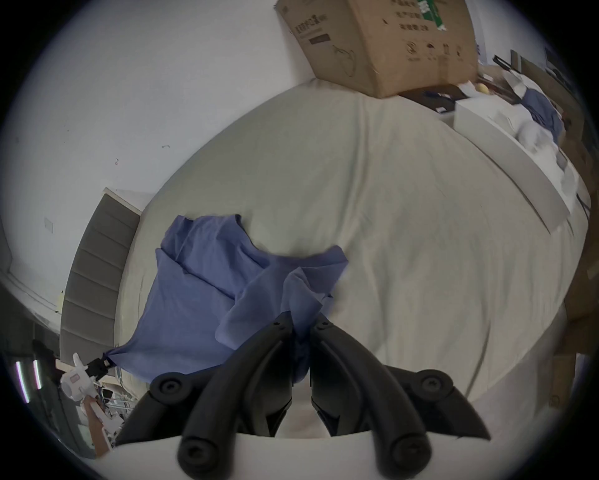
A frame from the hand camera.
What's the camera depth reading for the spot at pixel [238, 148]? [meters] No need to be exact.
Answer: 0.52
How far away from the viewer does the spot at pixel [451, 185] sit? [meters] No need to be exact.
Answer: 0.18
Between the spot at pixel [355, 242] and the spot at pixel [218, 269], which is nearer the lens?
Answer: spot at pixel [355, 242]
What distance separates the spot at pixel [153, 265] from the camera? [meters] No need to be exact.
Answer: 0.45
